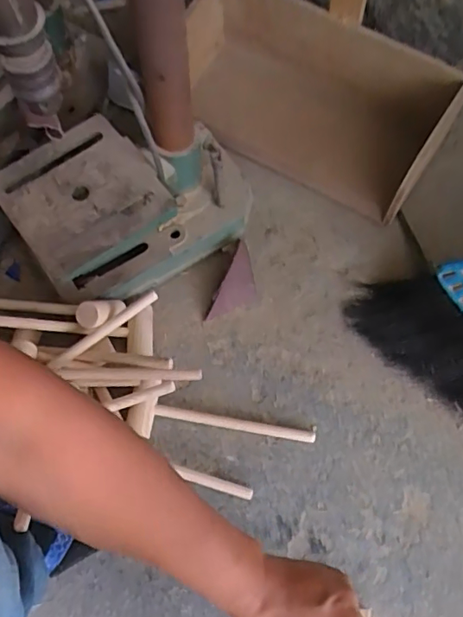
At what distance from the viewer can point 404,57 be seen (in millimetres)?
634

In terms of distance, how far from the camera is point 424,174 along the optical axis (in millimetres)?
700

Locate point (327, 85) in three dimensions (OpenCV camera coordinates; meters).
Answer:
(0.118, -0.273, 0.703)

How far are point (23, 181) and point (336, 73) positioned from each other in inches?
15.51

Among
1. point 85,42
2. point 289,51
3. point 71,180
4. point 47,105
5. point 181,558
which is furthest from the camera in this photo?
point 85,42

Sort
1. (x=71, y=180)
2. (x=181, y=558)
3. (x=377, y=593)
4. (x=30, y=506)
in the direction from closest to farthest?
(x=30, y=506)
(x=181, y=558)
(x=377, y=593)
(x=71, y=180)

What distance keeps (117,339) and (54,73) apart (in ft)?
0.96

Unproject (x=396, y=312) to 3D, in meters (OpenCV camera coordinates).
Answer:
(0.191, 0.006, 0.636)

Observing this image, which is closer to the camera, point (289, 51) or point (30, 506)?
point (30, 506)

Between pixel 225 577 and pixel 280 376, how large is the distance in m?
0.28

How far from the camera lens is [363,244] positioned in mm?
689

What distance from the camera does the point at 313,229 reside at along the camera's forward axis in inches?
28.05

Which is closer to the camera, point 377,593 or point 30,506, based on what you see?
point 30,506

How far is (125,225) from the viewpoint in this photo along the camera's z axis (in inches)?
22.03

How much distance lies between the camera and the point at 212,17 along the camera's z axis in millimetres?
705

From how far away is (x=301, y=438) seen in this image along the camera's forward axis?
59.7 centimetres

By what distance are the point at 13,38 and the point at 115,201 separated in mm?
208

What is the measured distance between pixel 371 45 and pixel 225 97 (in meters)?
0.20

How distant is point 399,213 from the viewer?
26.50 inches

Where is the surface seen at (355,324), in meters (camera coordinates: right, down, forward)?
(0.147, 0.021, 0.649)

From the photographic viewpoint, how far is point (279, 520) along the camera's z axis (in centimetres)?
56.2

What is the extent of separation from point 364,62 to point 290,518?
1.725ft

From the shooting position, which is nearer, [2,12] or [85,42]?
[2,12]
